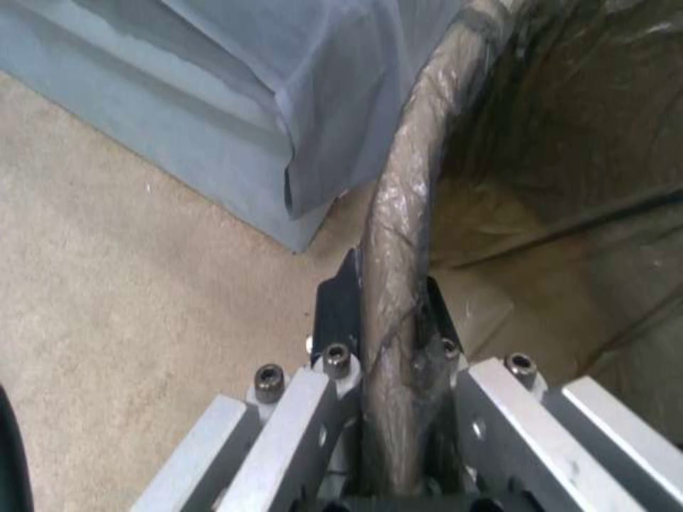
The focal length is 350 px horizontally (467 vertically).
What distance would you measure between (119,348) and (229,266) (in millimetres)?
148

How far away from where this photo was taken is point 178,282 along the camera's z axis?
0.46 metres

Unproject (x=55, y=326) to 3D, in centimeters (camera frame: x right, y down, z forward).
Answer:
(-34.8, 5.9, 41.5)

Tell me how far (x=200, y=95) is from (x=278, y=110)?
108mm

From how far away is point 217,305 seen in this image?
1.469ft

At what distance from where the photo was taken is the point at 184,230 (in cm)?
49.6

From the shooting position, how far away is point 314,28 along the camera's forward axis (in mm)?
240

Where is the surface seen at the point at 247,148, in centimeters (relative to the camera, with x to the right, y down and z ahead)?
(-10.3, -9.2, 37.9)

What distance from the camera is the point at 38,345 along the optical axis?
0.40 meters

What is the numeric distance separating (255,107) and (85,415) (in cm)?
32.2

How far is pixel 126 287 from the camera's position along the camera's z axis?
0.45 meters

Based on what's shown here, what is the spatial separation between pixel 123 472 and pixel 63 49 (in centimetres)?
41.0

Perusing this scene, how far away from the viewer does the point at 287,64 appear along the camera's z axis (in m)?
0.25

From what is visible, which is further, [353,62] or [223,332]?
[223,332]

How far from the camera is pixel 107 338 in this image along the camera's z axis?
41.5cm

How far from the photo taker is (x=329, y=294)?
0.410ft

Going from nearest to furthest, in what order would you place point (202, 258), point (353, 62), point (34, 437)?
point (353, 62), point (34, 437), point (202, 258)

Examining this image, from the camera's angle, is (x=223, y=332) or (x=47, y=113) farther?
(x=47, y=113)

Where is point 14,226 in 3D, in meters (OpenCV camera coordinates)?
(-0.455, -0.036, 0.474)

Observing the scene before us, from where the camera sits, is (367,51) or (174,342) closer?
(367,51)

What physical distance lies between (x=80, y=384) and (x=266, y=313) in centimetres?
21.6

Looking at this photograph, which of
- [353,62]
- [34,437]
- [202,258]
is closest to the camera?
[353,62]
